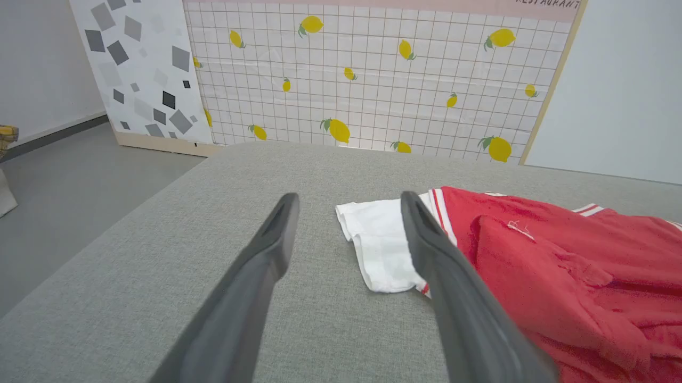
Query: Need to know if the surface at [584, 106] is further from the camera than the surface at [395, 299].
Result: Yep.
Query: Need to know if the surface at [323, 202] is further from the camera than the surface at [311, 367].
Result: Yep.
Query: Need to know if the surface at [77, 259] is further from the camera than the surface at [176, 28].
Result: Nope.
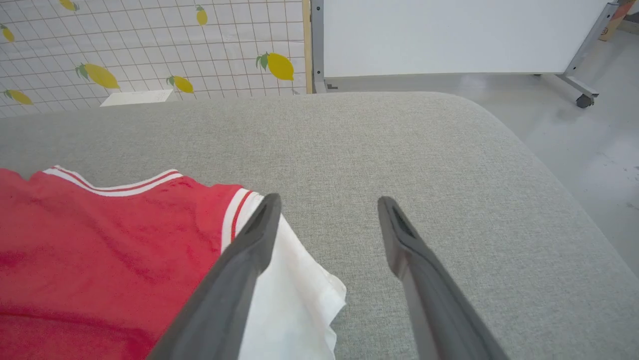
Query: Need to know if the surface at [432, 51] is further from the camera than the surface at [272, 347].
Result: Yep.
Query: Need to know if the surface at [160, 312] is further from the camera than the surface at [481, 184].
Result: Nope.
Query: Need to know if the surface at [149, 185] is further from the camera than the surface at [159, 109].
Result: Nope.
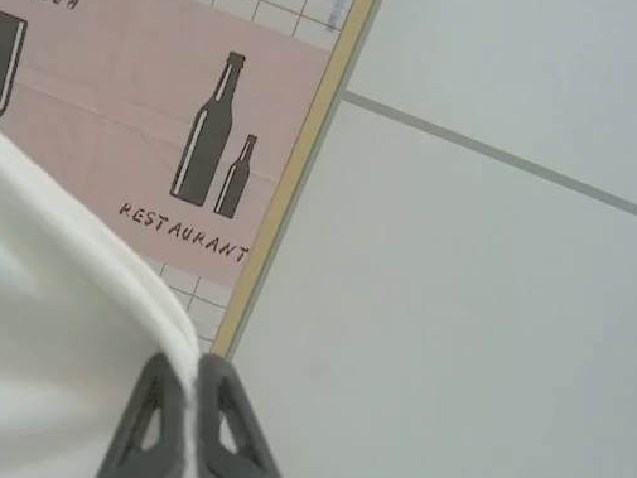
Query: Need to know if the surface at [602, 33] is further from the camera than the surface at [189, 184].
Result: Yep.
Query: Need to know if the surface at [585, 279] is further from the camera than the surface at [178, 100].
Result: Yep.
Query: Need to know if the surface at [375, 172] is further from the camera than the surface at [217, 250].
Result: Yep.
